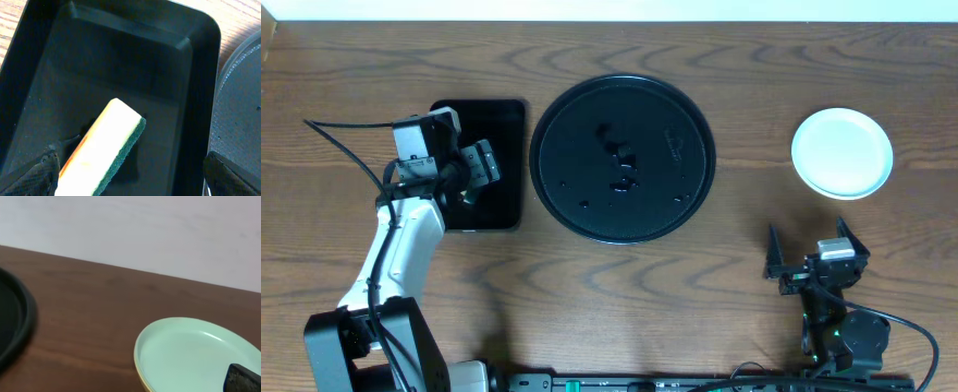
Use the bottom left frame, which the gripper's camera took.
Relative to my fingers, the round tray at x=20, y=321 is on my left.
The gap from the gripper tips to the top plate at x=204, y=368 is around 302 mm.
